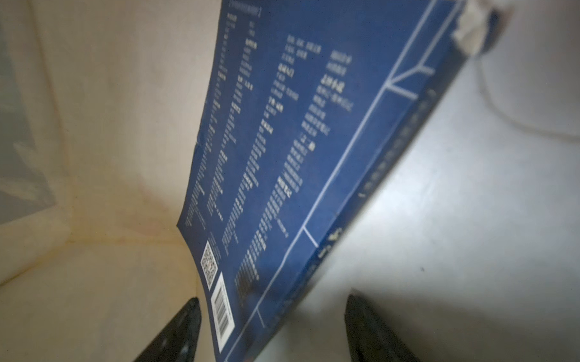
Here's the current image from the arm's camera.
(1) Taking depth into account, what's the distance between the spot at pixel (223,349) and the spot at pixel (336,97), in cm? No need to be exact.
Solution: 15 cm
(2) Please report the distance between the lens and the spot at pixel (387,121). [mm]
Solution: 63 mm
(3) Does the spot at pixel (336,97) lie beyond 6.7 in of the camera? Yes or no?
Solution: no
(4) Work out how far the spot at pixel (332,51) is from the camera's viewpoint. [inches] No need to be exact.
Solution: 3 in
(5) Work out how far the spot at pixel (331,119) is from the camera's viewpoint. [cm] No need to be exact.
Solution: 8 cm
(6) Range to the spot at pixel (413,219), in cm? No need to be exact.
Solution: 7 cm
